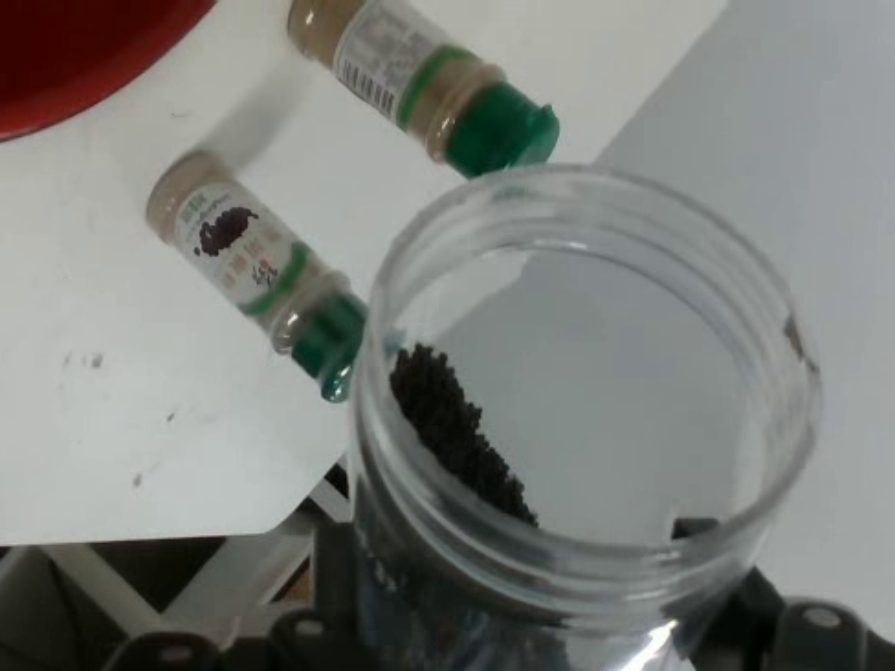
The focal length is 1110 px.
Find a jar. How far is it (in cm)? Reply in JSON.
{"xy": [450, 99], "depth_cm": 37.6}
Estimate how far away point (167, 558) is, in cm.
130.1
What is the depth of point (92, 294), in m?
0.43
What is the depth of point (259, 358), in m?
0.59
